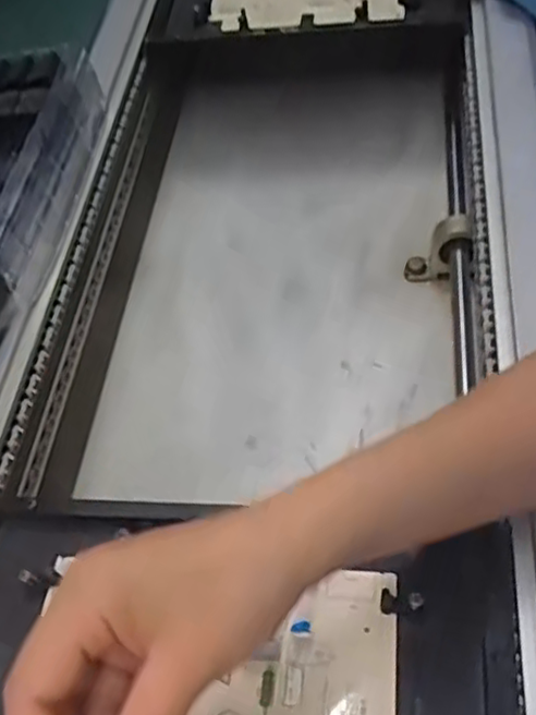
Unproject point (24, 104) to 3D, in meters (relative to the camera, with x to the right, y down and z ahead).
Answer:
(-0.172, -0.177, 0.536)

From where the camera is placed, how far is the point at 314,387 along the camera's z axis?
55.1 cm

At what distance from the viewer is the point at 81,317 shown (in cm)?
51.8

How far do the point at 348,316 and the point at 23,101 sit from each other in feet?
0.930

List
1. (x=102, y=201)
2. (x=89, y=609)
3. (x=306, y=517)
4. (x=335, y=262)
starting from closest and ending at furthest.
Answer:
(x=89, y=609) → (x=306, y=517) → (x=102, y=201) → (x=335, y=262)

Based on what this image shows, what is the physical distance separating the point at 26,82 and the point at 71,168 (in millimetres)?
81

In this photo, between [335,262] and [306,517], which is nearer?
[306,517]

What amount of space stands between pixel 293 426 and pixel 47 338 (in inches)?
7.28

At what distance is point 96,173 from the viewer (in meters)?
0.561

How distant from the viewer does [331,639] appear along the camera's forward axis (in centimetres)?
32.3

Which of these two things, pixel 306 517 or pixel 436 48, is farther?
pixel 436 48

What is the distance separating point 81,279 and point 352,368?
0.208 metres

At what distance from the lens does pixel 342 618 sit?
32.9cm

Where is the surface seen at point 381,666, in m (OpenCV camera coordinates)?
(0.052, 0.139, 0.313)

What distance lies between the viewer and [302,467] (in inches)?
20.01

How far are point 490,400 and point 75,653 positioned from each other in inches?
7.23

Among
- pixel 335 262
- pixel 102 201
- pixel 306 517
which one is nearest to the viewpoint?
pixel 306 517

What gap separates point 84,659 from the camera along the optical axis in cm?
22.0

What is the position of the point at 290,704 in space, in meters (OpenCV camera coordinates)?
(0.010, 0.154, 0.305)

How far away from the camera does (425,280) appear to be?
0.591 meters

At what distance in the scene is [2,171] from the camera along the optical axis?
20.40 inches

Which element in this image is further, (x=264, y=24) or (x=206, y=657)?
(x=264, y=24)

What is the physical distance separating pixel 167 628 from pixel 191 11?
0.582 metres
